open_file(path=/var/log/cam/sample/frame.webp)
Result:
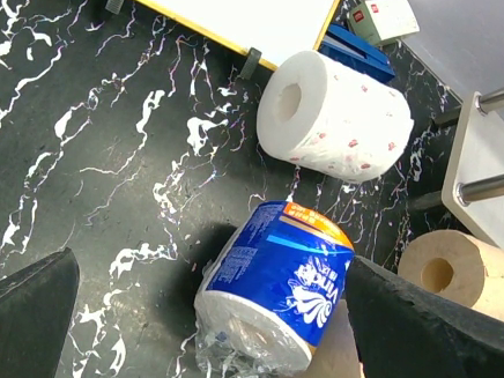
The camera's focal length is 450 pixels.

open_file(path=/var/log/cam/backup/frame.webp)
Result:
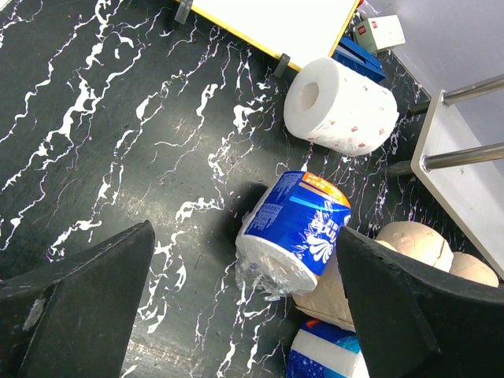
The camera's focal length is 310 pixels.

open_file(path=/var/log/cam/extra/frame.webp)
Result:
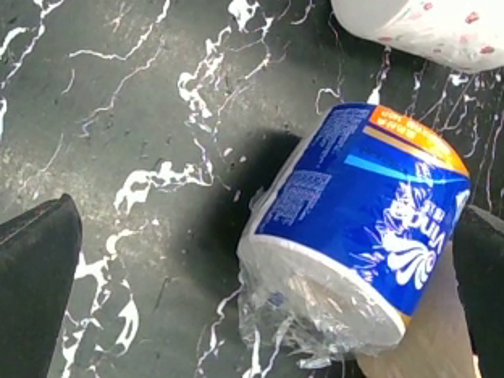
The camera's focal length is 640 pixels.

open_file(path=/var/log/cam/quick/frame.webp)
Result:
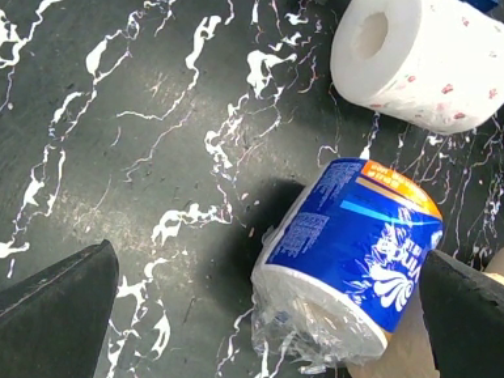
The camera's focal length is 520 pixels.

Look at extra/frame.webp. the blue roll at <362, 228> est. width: 10.5 centimeters
